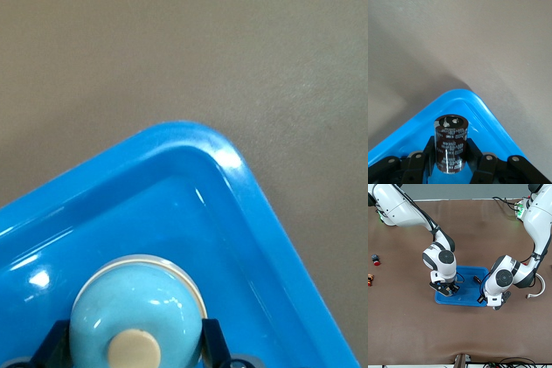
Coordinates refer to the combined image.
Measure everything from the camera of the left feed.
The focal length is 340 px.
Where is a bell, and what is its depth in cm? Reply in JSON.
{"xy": [136, 341], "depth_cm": 12.3}
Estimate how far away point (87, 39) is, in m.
0.208
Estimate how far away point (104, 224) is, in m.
0.201
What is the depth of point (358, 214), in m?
0.197
